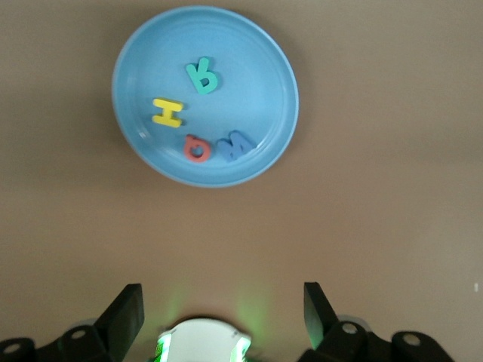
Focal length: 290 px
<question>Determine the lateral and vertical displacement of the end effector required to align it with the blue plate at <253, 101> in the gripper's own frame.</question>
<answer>It's 24mm right and 130mm up in the gripper's frame.</answer>
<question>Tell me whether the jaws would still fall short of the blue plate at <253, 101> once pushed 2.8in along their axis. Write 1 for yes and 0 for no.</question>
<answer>1</answer>
